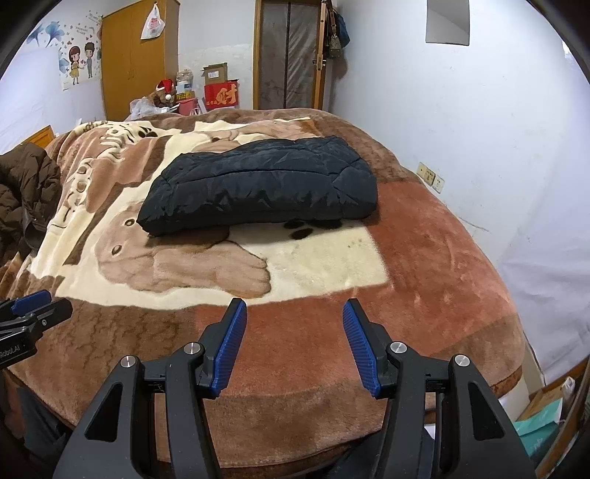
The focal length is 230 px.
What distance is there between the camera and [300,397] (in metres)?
0.222

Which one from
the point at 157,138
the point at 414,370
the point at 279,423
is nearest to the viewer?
the point at 414,370

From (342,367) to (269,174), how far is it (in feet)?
1.090

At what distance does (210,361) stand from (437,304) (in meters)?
0.344

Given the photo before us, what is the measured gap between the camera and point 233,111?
1067 mm

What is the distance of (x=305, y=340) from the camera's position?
280mm

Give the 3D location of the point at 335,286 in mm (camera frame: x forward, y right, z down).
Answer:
(353, 67, 62)

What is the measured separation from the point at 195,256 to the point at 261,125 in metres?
0.716

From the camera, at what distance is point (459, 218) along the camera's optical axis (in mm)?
1028

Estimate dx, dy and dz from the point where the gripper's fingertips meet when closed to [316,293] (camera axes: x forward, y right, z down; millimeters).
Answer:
(218, 35, 35)

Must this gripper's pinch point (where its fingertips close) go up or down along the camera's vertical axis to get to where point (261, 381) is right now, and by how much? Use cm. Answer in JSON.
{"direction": "down", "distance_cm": 12.4}

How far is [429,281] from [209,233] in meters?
0.422

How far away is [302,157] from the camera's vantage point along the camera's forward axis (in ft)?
1.387

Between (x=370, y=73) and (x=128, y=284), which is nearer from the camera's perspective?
(x=128, y=284)

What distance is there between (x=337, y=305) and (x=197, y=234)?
305 millimetres

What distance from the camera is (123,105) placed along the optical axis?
1.523 metres

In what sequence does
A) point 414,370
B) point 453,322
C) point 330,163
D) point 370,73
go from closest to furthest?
1. point 414,370
2. point 453,322
3. point 330,163
4. point 370,73

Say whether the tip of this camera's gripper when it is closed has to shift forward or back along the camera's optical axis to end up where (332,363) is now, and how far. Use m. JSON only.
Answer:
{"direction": "forward", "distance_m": 0.123}

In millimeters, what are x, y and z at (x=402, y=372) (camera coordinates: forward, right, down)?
(65, 38, 44)

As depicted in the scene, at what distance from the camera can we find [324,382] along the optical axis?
23.4 cm

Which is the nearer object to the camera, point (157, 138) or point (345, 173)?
point (345, 173)

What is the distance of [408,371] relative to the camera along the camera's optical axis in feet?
0.211

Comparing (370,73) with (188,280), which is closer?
(188,280)

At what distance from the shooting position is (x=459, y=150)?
2.991 feet

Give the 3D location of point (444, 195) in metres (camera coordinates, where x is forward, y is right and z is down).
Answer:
(1.121, 0.907, -0.314)

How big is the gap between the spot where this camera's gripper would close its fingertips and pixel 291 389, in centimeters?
16.4

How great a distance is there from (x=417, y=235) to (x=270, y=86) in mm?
3054
